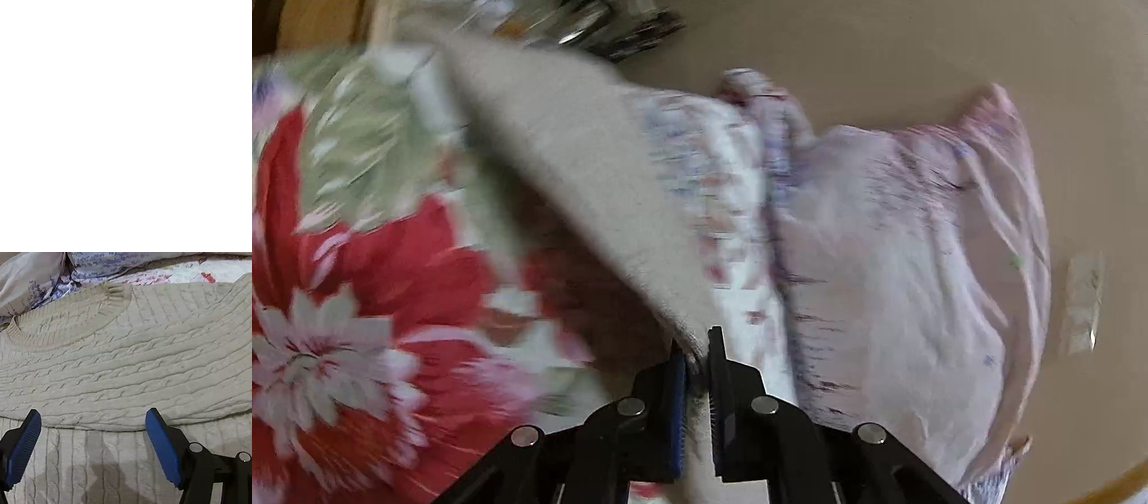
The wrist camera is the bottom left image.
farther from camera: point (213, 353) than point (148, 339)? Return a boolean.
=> False
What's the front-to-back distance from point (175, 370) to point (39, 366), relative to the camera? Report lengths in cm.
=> The extra depth of point (39, 366) over point (175, 370) is 4.7 centimeters.
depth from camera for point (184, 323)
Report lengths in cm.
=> The camera is separated from point (184, 323) by 17.9 centimeters.
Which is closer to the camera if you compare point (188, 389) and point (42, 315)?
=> Of point (188, 389) and point (42, 315), nearest the camera position is point (188, 389).
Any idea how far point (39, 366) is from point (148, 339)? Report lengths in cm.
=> The Euclidean distance from point (39, 366) to point (148, 339) measures 13.2 centimeters.
